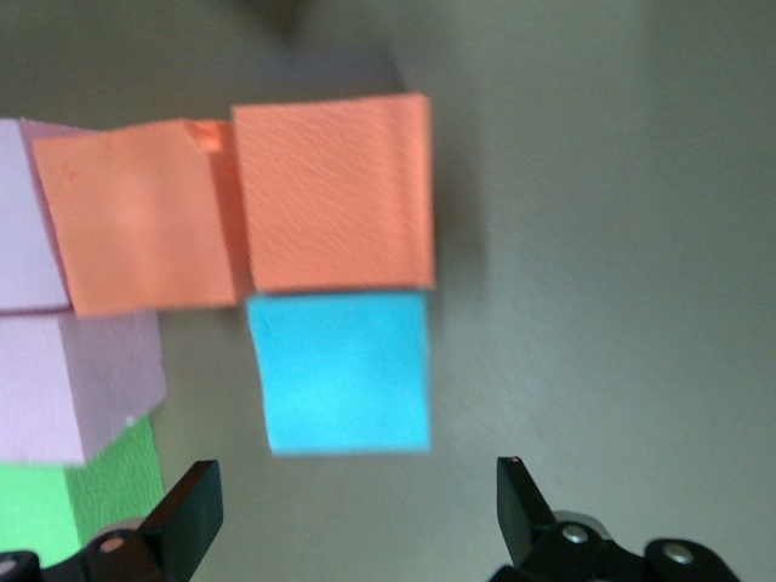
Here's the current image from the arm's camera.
Suppose the planner flips the frame vertically. Which side, right or left, holds the pink cube at <79, 378>? left
With the gripper at the image centre, which of its sides is less likely to bump the pink cube at <79, 378>, right or left? right
